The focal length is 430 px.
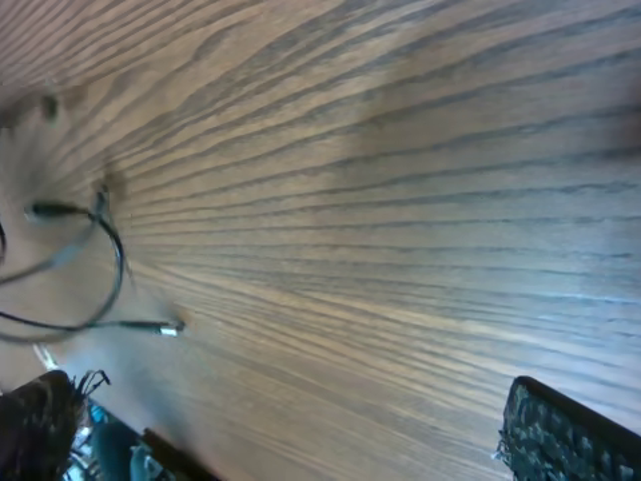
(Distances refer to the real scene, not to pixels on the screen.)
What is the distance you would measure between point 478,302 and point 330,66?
94 mm

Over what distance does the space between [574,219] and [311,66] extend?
0.294 feet

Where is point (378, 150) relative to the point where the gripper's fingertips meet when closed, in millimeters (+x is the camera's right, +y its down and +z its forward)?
(24, -64, 48)

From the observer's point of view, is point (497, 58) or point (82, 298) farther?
point (82, 298)

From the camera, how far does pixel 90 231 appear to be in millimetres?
343

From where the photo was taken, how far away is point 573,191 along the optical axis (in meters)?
0.12

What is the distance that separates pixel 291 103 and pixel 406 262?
71mm

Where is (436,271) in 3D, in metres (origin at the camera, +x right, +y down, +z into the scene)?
(0.041, 0.011, 0.157)

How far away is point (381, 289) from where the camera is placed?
17.9 centimetres

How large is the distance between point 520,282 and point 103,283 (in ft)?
1.22

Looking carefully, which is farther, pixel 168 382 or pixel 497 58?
pixel 168 382

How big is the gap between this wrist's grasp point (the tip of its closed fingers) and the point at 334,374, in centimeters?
15.0

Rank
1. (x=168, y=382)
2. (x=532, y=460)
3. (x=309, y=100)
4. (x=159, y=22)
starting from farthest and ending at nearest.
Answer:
(x=168, y=382) → (x=159, y=22) → (x=309, y=100) → (x=532, y=460)

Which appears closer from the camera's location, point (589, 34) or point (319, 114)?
point (589, 34)

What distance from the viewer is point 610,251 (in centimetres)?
11.8

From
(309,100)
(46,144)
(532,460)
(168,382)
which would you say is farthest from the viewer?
(168,382)

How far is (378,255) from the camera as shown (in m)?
0.17

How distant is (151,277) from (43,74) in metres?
0.15

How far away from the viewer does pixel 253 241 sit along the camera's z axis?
21.3 centimetres

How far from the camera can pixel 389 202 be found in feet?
0.50

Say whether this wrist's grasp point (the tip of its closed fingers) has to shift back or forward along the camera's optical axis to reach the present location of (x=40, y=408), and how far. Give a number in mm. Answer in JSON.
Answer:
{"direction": "back", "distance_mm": 18}

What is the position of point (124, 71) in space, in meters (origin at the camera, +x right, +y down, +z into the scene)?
(-0.093, -0.080, 0.199)

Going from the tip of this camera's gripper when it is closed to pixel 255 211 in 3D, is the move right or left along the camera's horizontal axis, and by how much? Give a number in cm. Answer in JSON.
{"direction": "left", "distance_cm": 2.5}

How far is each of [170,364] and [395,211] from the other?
333 millimetres

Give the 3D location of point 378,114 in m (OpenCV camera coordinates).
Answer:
(0.018, -0.039, 0.135)

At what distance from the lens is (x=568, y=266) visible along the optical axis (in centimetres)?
12.8

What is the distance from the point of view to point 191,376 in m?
0.39
